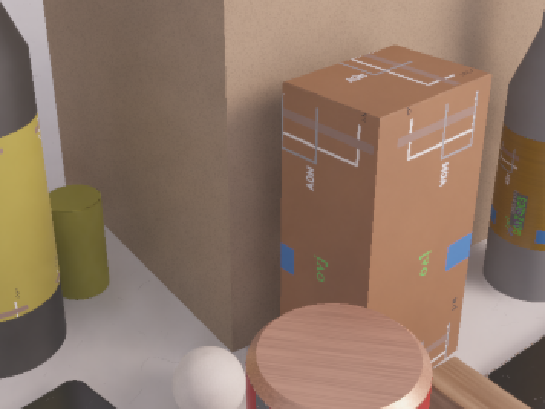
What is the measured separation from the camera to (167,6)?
1.435ft

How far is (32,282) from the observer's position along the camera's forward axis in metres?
0.458

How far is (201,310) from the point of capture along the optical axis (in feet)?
1.694

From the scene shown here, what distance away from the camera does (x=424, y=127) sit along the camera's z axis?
386 mm

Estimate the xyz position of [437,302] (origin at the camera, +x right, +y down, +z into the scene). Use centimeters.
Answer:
(9.2, 5.4, 45.8)

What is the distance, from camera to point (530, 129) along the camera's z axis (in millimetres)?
489

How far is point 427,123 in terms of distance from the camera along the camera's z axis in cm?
38.6

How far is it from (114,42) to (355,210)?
0.215 meters

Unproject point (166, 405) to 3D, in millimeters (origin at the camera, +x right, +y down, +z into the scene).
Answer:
(-60, 112, 457)

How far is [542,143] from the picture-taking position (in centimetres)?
48.8

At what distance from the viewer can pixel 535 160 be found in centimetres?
49.5

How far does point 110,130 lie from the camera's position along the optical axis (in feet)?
1.833

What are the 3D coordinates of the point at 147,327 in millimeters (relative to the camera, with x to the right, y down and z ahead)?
(-79, 78, 516)
